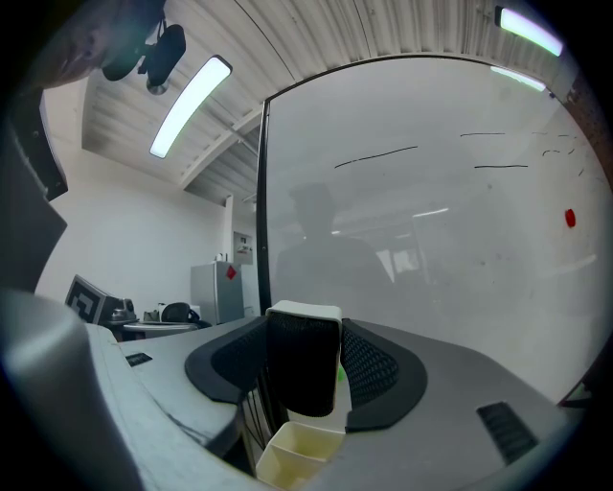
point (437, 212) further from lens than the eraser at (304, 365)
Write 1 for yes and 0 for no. 1
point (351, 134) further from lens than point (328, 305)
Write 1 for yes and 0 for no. 1
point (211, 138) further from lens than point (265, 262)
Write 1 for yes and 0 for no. 1
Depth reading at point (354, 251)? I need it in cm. That's 18.7 cm.
